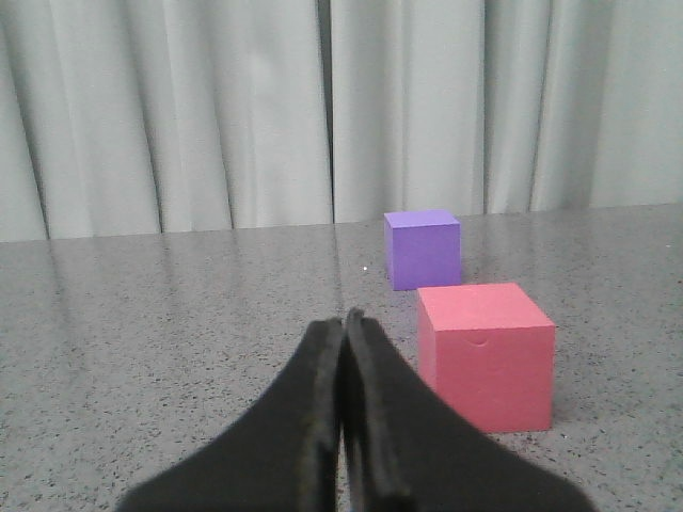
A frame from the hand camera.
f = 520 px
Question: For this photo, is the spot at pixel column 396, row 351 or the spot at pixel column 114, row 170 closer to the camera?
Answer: The spot at pixel column 396, row 351

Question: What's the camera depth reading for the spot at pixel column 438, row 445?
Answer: 0.065 metres

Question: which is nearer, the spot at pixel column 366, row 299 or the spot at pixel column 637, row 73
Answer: The spot at pixel column 366, row 299

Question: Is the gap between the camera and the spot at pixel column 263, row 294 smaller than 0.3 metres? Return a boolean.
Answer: False

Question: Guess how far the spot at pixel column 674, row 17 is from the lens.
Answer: 0.688 metres

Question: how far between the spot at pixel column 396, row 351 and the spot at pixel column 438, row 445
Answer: 0.031 metres

